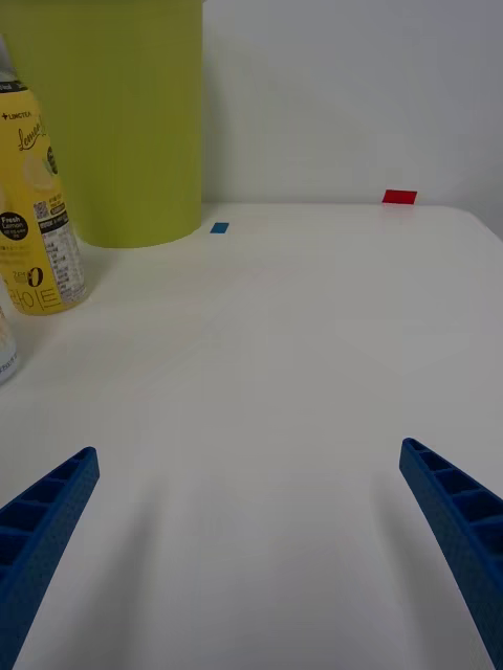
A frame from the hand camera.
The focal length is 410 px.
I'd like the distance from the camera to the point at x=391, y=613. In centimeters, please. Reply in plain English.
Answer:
In this image, the depth of the point at x=391, y=613 is roughly 16.1 cm.
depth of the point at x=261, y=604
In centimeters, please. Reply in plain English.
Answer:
Measured from the camera, the point at x=261, y=604 is 16.4 cm away.
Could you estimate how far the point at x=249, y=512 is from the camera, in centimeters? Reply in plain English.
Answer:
Along the camera's viewing axis, the point at x=249, y=512 is 19.8 cm out.
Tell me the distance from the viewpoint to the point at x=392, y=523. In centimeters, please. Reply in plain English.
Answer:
The camera is separated from the point at x=392, y=523 by 19.2 cm.
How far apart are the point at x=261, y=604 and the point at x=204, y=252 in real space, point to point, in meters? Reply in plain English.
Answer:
The distance separating the point at x=261, y=604 and the point at x=204, y=252 is roughly 0.354 m.
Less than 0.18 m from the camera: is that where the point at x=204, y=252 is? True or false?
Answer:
false
